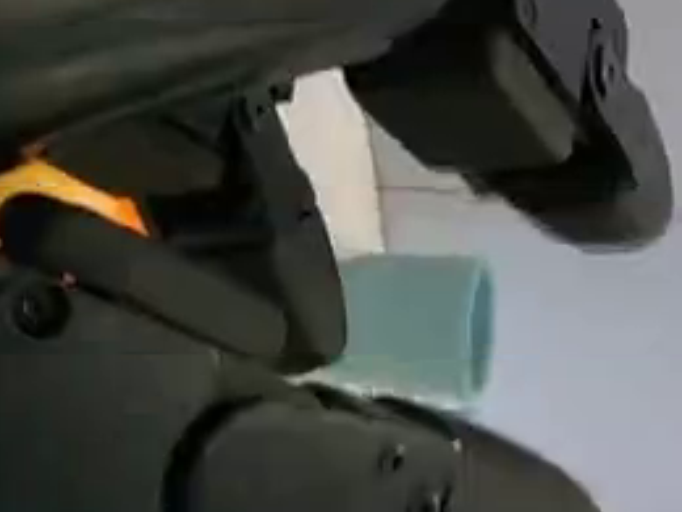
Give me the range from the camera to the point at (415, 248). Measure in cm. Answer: 67.5
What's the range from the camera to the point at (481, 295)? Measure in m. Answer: 0.521
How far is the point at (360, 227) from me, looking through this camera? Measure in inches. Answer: 25.9
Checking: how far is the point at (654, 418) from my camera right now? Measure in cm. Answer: 66.9
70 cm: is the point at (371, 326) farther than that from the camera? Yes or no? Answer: No
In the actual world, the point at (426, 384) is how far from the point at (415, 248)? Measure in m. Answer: 0.165
